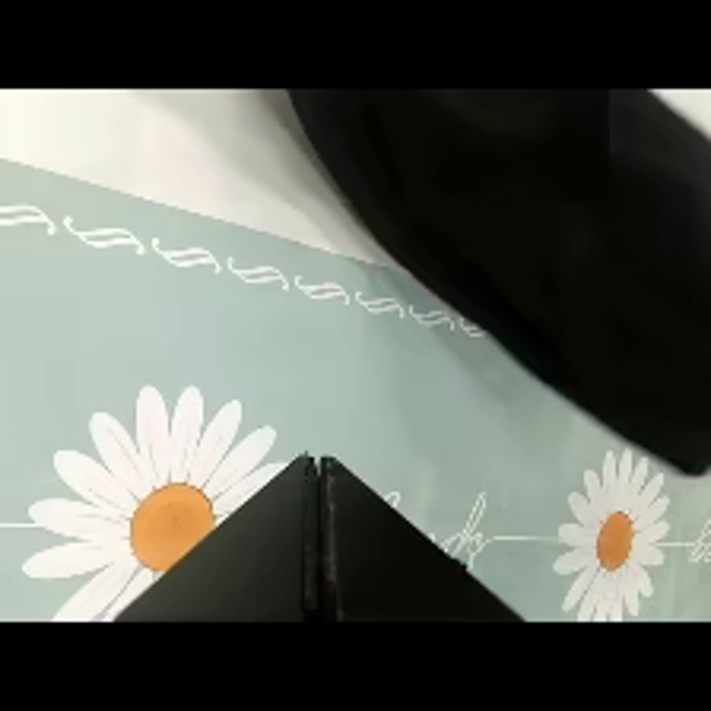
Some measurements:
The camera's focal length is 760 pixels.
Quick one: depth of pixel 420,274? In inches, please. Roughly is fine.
Pixel 420,274 lies at roughly 15 in from the camera.
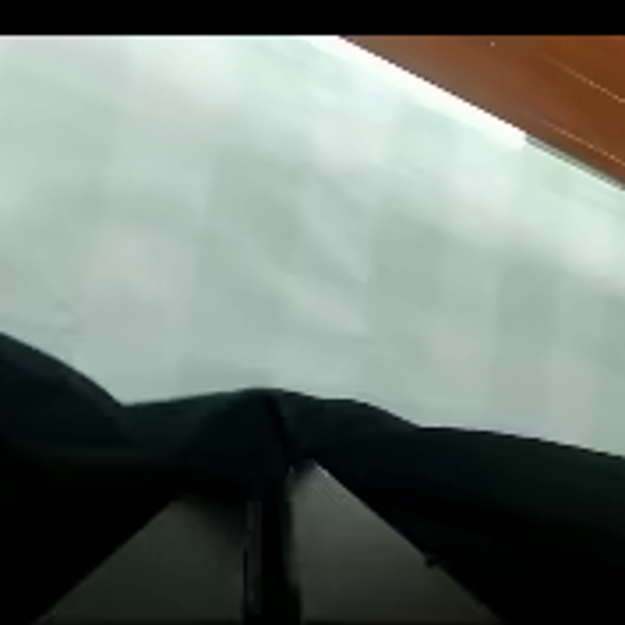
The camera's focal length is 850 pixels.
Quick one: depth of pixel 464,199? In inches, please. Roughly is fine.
Pixel 464,199 lies at roughly 15 in from the camera.
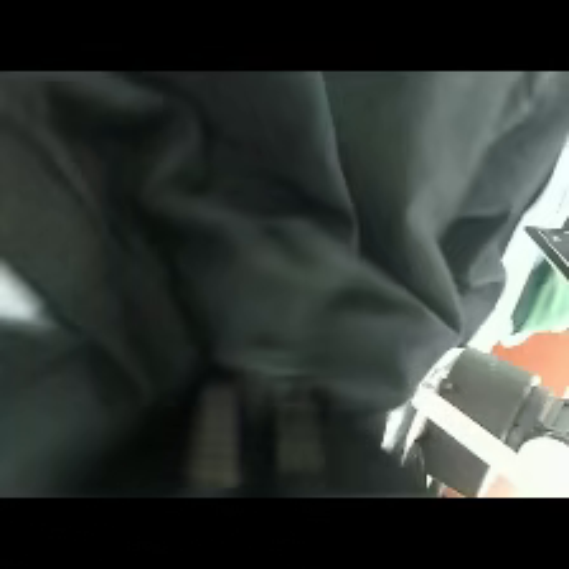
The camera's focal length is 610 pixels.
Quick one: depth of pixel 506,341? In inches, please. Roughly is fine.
Pixel 506,341 lies at roughly 35 in from the camera.
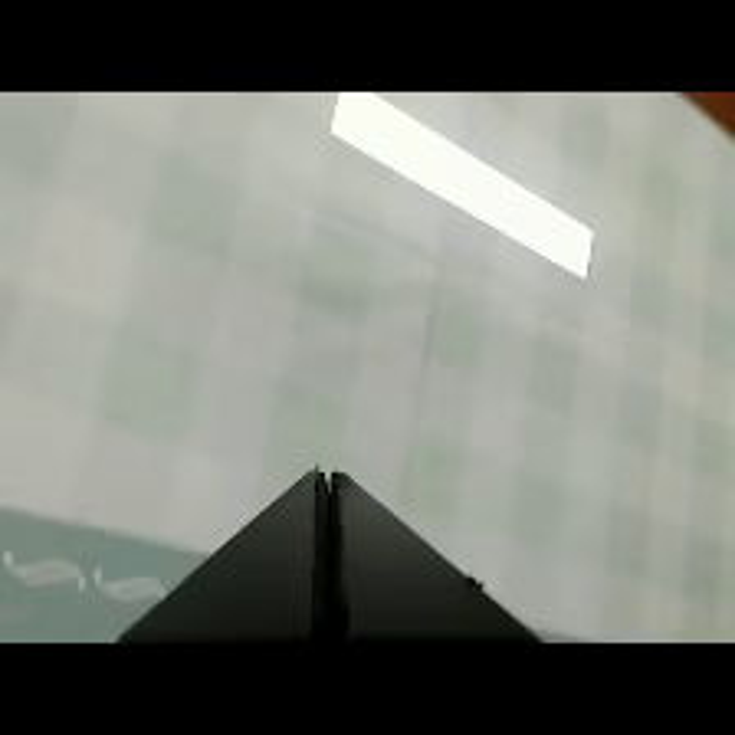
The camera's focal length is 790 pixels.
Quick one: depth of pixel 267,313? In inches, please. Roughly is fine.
Pixel 267,313 lies at roughly 14 in from the camera.
